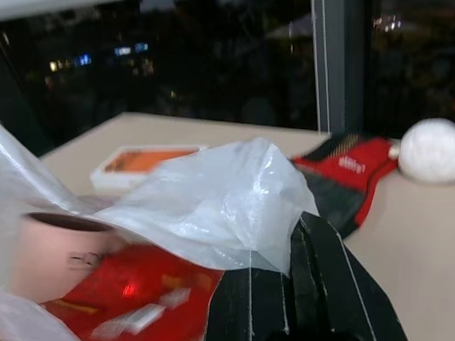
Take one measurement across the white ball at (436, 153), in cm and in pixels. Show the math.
True size ≈ 7.7 cm
Opposite edges: (434, 182), (440, 118)
Size in the image = √((440 - 434)² + (182 - 118)²) = 64 px
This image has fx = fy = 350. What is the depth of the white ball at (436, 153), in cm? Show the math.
Distance = focal length · true size / size in the image = 350 · 7.7 / 64 = 42.1 cm
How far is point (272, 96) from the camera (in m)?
0.930
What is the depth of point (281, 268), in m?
0.069
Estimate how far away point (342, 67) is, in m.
0.745
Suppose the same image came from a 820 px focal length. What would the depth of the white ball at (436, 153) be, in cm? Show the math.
Distance = focal length · true size / size in the image = 820 · 7.7 / 64 = 98.7 cm
